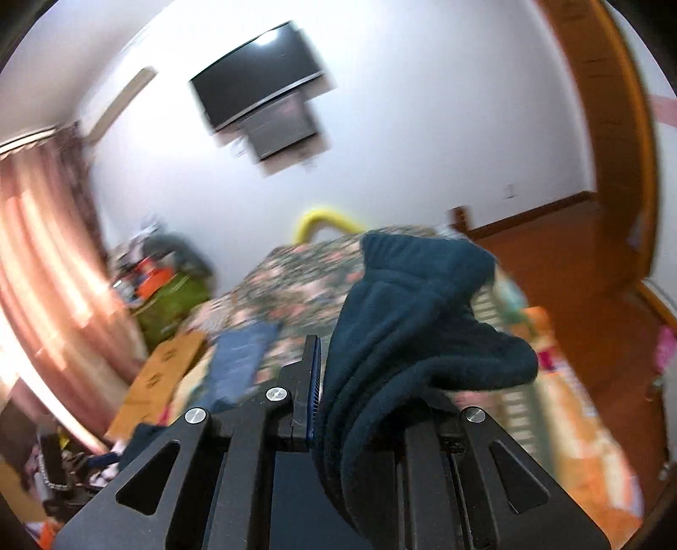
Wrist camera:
how much deeper in the frame is the surface at 243,217 than the television at 258,89
Tell me briefly.
0.472m more distance.
between the surface at 209,87 and the surface at 434,401 which is further from camera
Answer in a sentence.
My answer is the surface at 209,87.
Give me the range from the camera to the surface at 540,261. Tell me briefly.
Roughly 1.073m from the viewpoint.
Which is nearer to us in this shot, the surface at 366,145 or the surface at 521,271? Tell me briefly.
Closer: the surface at 521,271
Please report the distance between the lens and the surface at 147,106. Tell me briefly.
1.157m from the camera.
need distance the surface at 434,401 to the television at 258,89
Tell me briefly.
Roughly 1.562m.
From the surface at 147,106, how far is the surface at 366,145? Tell me briefly.
About 1.548m apart.
